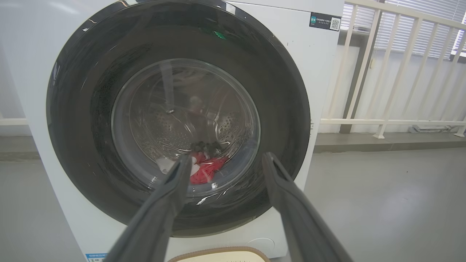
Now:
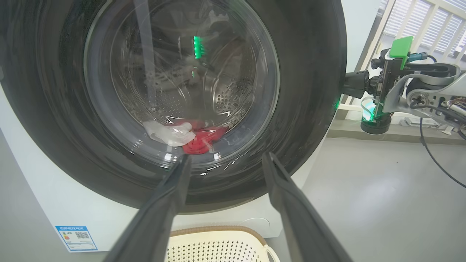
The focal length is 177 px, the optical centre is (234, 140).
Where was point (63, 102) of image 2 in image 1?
[96, 153]
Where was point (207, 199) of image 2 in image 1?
[212, 223]
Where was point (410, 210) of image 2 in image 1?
[424, 220]
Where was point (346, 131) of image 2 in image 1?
[352, 144]
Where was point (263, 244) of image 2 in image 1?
out of view
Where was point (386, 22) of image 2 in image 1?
[374, 39]
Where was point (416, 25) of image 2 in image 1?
[405, 37]
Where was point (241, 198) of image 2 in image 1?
[242, 220]
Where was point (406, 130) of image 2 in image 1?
[415, 137]
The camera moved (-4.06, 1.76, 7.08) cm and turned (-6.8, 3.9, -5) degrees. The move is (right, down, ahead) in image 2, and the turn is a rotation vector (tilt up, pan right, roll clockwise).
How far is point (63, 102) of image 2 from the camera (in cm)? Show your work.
Match in image 1: (96, 153)
Lens distortion: too large to triangulate
Estimated depth ≈ 24.5 cm
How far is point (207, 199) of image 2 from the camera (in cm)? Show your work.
Match in image 1: (212, 223)
Lens distortion: small
With the camera's turn undone = (212, 223) rotated by (6.8, -3.9, 5) degrees = (195, 197)
Disparity in x = 195 − 207 = -12 px
Pixels from centre = 195 − 234 = -39 px
Depth = (focal length × move right − pixels from centre × move ahead) / disparity = (177 × (-4.06) − (-39) × 7.08) / (-12) = (-718.62 − (-276.12)) / (-12) = -442.5 / (-12) = 36.9 cm
